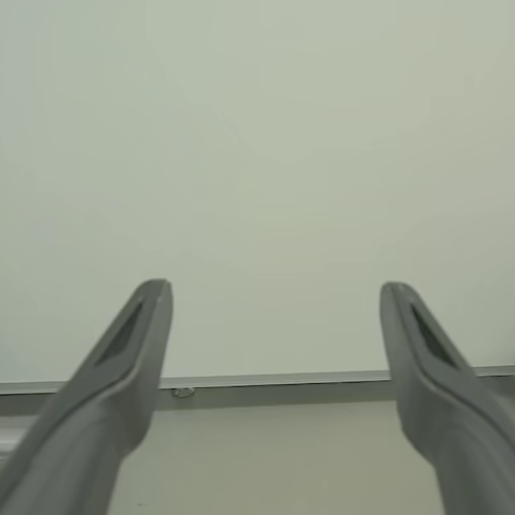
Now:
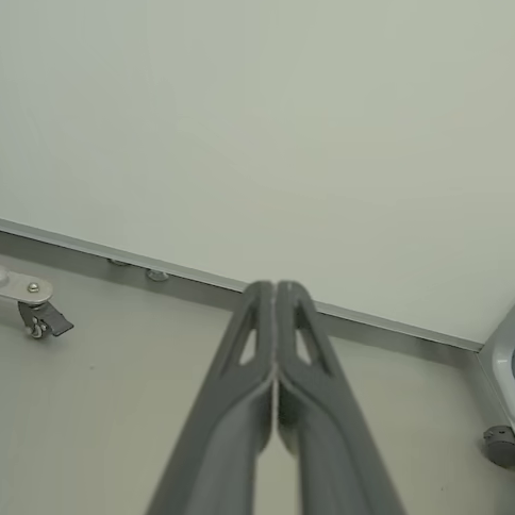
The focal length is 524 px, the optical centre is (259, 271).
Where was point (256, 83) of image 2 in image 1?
[217, 191]
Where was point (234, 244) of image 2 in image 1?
[244, 340]
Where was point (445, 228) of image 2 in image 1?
[440, 265]
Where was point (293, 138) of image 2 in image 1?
[267, 229]
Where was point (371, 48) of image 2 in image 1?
[311, 129]
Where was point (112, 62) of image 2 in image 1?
[82, 213]
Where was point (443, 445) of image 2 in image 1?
hidden
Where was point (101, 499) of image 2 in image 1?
out of view
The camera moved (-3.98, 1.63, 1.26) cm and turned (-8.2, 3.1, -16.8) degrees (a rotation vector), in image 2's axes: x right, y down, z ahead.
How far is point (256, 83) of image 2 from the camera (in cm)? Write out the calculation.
In image 1: (217, 191)
Lens distortion: small
Without the rotation = (217, 191) rotated by (8.2, -3.1, 16.8) degrees = (224, 99)
Shift in x = 224 - 256 = -32 px
Pixels from centre = 224 - 259 = -35 px
Depth = (focal length * move right - pixels from centre * move ahead) / shift = (524 * (-3.98) - (-35) * 1.26) / (-32) = (-2085.52 - (-44.1)) / (-32) = -2041.42 / (-32) = 63.8 cm
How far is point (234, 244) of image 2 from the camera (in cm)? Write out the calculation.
In image 1: (244, 340)
Lens distortion: small
Without the rotation = (244, 340) rotated by (8.2, -3.1, 16.8) degrees = (208, 254)
Shift in x = 208 - 234 = -26 px
Pixels from centre = 208 - 259 = -51 px
Depth = (focal length * move right - pixels from centre * move ahead) / shift = (524 * (-3.98) - (-51) * 1.26) / (-26) = (-2085.52 - (-64.26)) / (-26) = -2021.26 / (-26) = 77.7 cm
